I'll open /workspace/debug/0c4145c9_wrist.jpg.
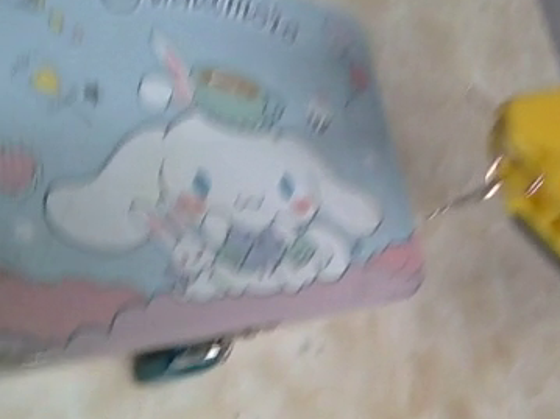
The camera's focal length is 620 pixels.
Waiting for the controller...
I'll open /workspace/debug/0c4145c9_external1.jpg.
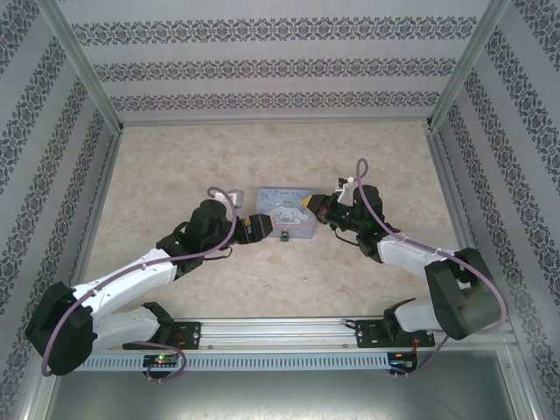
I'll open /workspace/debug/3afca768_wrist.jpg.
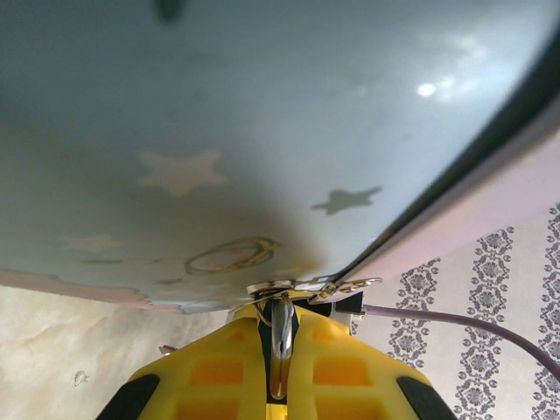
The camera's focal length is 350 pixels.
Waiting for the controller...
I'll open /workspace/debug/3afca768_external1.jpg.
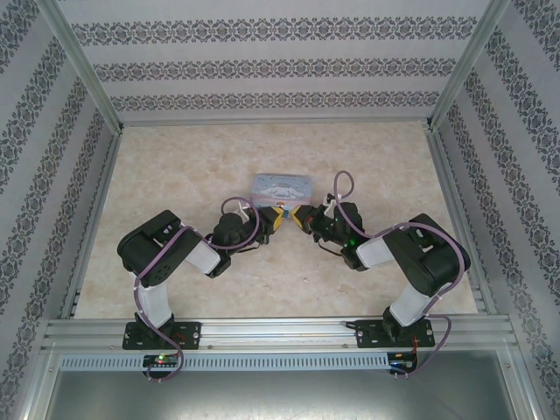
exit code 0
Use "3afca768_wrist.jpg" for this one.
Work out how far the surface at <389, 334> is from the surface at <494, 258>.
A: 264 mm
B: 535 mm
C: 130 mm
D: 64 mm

A: 264 mm

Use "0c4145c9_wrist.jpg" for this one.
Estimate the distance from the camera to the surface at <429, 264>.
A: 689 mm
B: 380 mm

B: 380 mm

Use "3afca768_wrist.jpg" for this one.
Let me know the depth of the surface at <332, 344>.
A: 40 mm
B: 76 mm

B: 76 mm

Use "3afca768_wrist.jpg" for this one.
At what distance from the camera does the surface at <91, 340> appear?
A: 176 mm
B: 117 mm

A: 176 mm

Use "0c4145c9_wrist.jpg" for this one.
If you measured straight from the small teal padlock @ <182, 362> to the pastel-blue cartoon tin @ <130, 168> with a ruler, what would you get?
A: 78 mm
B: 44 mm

A: 78 mm

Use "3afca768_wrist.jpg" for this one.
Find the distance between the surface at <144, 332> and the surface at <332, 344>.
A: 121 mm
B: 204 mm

B: 204 mm

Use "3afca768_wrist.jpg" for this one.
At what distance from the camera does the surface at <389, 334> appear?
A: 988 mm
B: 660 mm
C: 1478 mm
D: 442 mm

B: 660 mm

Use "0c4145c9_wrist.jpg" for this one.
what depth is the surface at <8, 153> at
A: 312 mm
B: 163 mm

B: 163 mm

